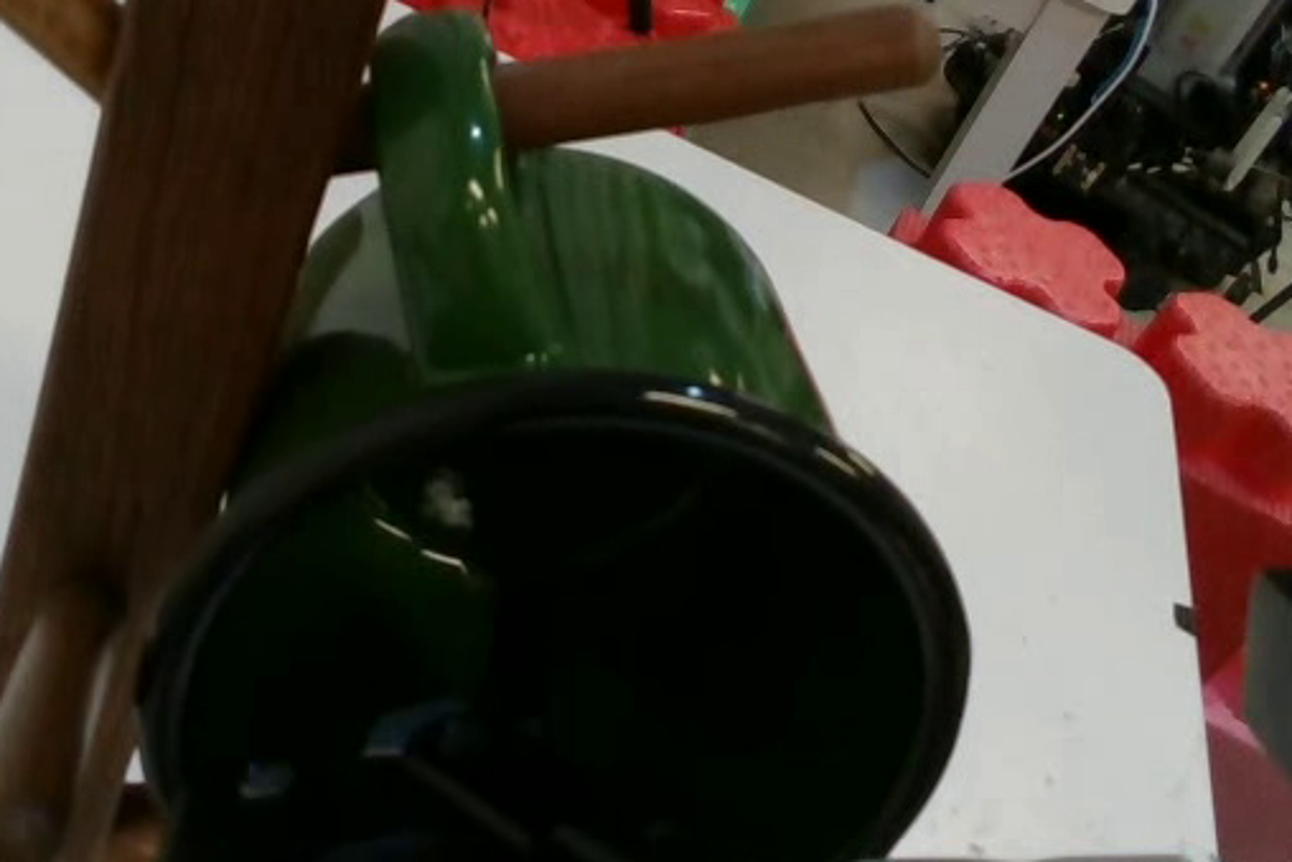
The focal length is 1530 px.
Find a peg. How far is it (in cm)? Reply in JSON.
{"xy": [746, 75], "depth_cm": 15.8}
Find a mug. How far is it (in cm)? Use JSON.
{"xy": [565, 581], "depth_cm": 24.3}
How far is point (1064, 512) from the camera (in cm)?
65.8
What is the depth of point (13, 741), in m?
0.148
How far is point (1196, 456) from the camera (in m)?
0.914
